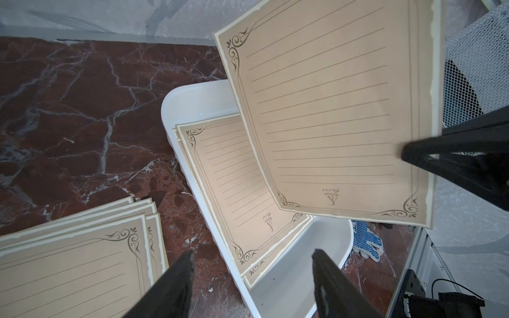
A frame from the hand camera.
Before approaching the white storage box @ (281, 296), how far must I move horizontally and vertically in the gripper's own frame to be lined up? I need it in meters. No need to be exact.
right 0.05 meters, down 0.22 meters

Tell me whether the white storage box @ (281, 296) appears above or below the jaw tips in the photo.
below

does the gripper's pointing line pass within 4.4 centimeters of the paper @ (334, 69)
nope

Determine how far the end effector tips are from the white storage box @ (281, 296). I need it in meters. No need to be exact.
0.25 meters

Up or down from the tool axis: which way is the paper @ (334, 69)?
up

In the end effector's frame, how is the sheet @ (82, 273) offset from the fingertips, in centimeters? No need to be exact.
left 19 centimeters, down 11 centimeters, forward 6 centimeters

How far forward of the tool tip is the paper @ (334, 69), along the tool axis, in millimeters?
113 millimeters

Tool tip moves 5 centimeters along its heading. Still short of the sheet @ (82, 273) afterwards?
yep

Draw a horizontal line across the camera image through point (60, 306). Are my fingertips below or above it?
above

